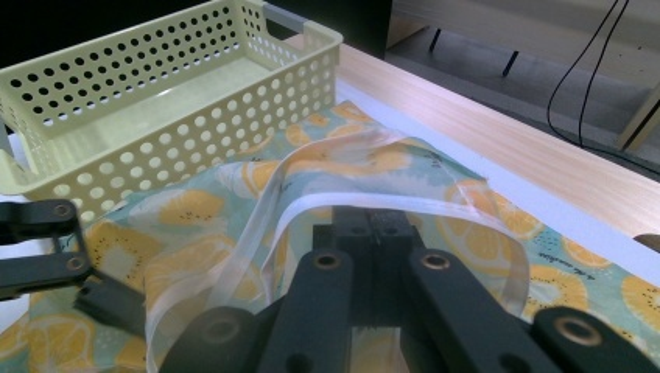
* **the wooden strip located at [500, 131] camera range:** 367 millimeters
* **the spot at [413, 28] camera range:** 1851 millimeters
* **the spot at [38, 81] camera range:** 345 millimeters
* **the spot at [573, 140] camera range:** 1258 millimeters
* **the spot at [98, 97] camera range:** 387 millimeters
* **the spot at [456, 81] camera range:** 1594 millimeters
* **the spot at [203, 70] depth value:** 454 millimeters
